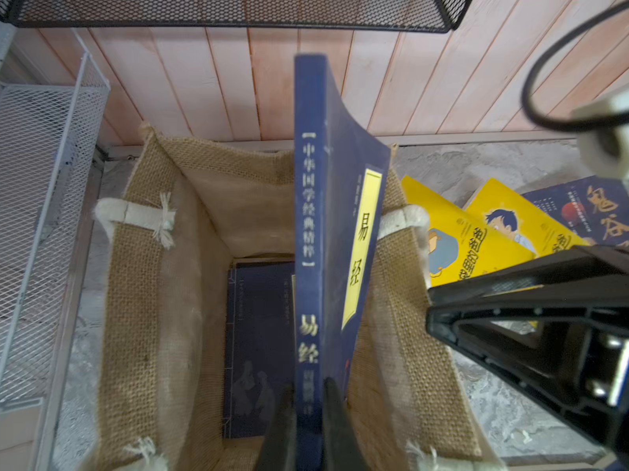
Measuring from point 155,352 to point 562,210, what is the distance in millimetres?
583

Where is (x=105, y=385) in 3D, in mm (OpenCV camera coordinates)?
(-110, 74, 135)

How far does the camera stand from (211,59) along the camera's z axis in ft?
1.122

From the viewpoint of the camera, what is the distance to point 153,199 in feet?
0.606

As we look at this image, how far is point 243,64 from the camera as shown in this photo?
0.353 m

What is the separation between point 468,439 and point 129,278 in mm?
211

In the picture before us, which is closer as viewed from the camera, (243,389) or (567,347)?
(567,347)

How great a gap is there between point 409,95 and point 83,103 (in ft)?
1.437

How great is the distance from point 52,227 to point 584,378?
355 mm

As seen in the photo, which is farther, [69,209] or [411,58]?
[411,58]

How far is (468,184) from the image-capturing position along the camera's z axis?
0.470 metres

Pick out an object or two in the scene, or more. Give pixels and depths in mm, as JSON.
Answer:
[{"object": "canvas bag", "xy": [133, 306], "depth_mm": 159}]

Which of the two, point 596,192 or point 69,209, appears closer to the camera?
point 69,209

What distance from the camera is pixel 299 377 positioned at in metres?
0.075

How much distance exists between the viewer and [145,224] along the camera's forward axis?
0.175m

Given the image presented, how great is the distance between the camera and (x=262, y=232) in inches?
12.28

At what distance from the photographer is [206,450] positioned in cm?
23.4

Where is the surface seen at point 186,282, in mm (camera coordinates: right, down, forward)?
(-102, 35, 206)
